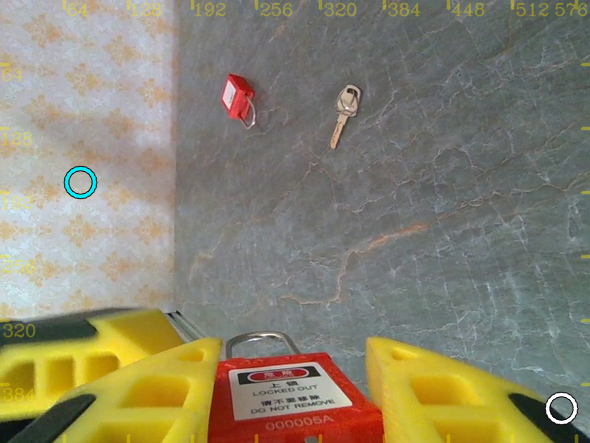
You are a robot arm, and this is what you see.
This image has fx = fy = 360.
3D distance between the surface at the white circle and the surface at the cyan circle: 30 in
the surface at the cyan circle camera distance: 27 in
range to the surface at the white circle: 7 in
